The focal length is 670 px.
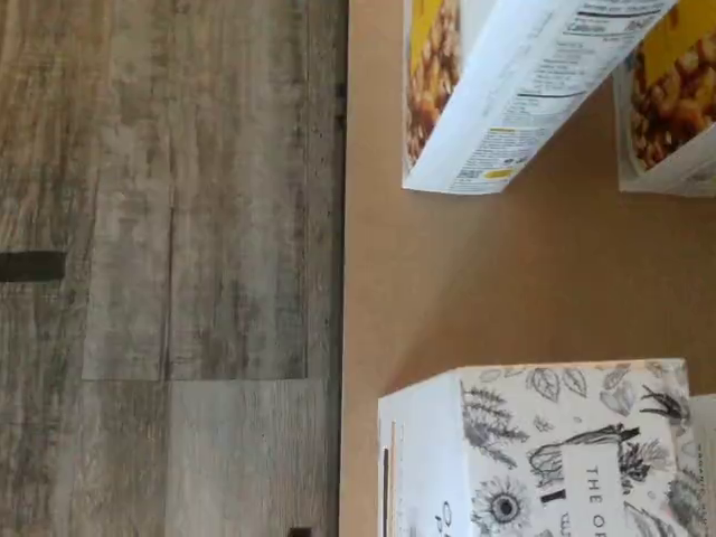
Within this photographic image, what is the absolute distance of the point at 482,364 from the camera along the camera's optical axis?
1.194 ft

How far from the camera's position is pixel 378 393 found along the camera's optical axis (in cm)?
35.5

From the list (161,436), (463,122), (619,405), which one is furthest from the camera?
(161,436)

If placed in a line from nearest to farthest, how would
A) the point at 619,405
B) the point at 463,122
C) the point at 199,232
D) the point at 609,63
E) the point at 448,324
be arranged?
the point at 619,405, the point at 609,63, the point at 463,122, the point at 448,324, the point at 199,232

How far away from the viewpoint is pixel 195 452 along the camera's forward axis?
40.7 cm

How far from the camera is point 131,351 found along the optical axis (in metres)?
0.415

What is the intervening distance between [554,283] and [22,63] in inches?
14.56

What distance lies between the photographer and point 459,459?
0.177 m

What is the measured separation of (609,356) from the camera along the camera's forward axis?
0.373m

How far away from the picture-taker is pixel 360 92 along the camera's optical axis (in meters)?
0.393

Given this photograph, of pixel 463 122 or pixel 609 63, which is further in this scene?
pixel 463 122

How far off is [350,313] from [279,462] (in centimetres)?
11.4

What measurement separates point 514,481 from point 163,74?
386mm

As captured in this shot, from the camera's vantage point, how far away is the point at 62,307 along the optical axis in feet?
1.366

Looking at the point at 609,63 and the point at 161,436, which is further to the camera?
the point at 161,436

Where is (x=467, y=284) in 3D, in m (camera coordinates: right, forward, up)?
(0.055, 0.372, -0.002)

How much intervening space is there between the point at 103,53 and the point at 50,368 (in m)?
0.212

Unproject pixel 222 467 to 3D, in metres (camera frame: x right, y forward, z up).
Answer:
(-0.087, 0.407, -0.112)

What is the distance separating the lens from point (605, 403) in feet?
0.584

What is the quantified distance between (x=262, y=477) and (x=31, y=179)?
9.35 inches

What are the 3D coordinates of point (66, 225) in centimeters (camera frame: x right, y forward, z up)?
(-19.0, 42.8, 3.5)

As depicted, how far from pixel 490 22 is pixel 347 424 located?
0.690 feet

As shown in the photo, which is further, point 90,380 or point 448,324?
point 90,380
